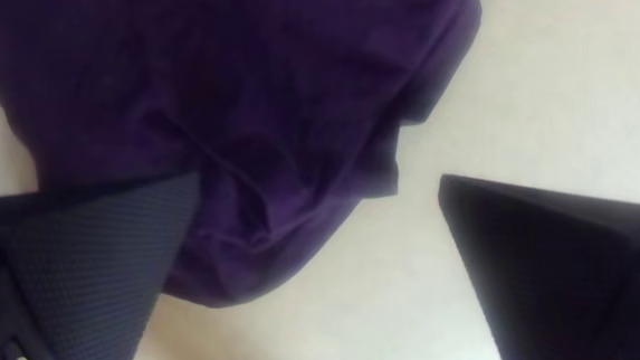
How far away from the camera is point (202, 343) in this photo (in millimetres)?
241

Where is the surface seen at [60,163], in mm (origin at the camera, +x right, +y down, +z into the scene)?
(-160, 0, 200)

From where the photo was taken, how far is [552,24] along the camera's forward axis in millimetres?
172

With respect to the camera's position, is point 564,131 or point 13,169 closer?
point 564,131

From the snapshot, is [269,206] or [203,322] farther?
[203,322]

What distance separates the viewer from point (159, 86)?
18.2 centimetres

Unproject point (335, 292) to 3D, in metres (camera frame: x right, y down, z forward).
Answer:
(0.009, 0.066, 0.217)

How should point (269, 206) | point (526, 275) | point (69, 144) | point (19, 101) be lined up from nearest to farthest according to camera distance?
point (526, 275) → point (269, 206) → point (69, 144) → point (19, 101)

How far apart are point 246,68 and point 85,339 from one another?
0.461ft

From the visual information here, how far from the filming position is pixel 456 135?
192 millimetres

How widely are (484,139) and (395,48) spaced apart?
7.0 centimetres

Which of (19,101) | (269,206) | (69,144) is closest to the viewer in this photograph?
(269,206)

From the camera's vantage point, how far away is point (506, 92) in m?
0.18

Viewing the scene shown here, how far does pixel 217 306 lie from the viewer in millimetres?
228

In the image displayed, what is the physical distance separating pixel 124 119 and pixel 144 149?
0.02 meters

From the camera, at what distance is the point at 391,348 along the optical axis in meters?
0.22

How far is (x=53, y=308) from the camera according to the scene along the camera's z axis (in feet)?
0.17

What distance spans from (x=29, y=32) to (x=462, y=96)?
0.33 metres

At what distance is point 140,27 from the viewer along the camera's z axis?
187 mm

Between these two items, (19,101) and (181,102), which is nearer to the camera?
(181,102)

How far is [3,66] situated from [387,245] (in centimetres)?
33.2

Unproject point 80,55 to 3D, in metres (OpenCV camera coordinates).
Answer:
(-0.157, -0.072, 0.206)

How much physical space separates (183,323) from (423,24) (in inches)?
9.34
